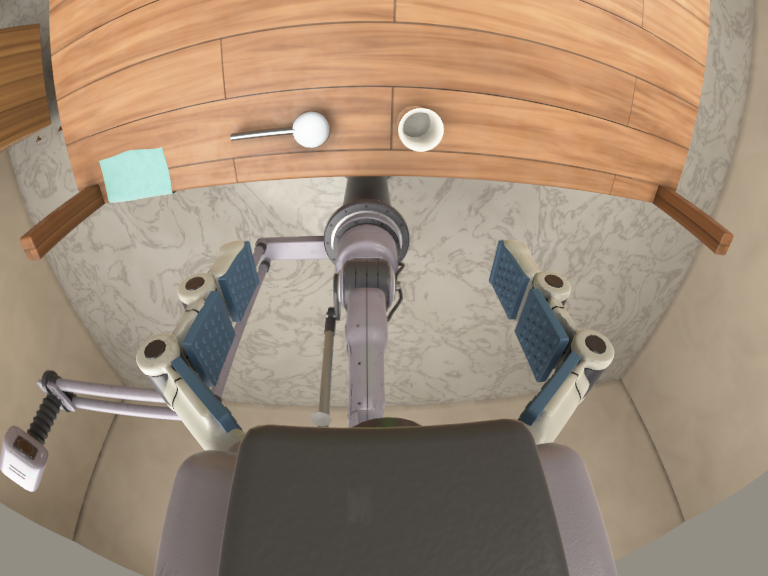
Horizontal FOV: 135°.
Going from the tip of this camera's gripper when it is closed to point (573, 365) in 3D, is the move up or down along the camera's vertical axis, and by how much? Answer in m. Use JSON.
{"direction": "down", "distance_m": 0.034}

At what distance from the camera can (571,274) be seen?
184.1cm

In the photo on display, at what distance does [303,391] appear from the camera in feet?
8.041

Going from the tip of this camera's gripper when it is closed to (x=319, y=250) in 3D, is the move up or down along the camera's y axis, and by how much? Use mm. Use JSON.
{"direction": "up", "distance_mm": 65}

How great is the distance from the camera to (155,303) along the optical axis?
1.842 metres

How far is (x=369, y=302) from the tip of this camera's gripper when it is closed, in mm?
313

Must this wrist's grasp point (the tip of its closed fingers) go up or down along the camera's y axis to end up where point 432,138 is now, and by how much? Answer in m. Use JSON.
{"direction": "up", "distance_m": 0.255}

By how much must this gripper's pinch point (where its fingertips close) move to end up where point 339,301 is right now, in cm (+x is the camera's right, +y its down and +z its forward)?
(-6.6, 3.4, 37.0)

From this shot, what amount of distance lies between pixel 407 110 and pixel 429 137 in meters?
0.065

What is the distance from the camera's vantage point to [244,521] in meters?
0.021

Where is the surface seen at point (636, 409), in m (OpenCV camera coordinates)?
(2.517, 1.211, 2.403)

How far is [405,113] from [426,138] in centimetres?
6.6

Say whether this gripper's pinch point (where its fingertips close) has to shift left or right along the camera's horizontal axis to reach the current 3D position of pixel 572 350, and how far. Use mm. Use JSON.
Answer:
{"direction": "right", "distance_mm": 62}

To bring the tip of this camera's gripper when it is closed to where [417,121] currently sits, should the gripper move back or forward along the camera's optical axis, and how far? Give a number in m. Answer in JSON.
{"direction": "forward", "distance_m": 0.436}

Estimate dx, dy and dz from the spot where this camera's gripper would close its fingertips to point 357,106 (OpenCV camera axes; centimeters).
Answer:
(-4.7, -33.5, 41.6)

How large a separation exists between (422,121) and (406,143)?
99 mm

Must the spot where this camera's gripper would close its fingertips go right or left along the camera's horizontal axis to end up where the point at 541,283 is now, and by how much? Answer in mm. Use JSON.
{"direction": "right", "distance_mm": 61}

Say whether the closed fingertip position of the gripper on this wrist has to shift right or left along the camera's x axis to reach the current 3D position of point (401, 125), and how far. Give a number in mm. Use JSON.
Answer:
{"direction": "right", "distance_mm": 34}

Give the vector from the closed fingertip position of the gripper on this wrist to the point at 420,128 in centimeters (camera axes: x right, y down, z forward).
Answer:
(7.6, -30.1, 44.5)

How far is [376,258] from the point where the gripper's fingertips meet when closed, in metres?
0.386
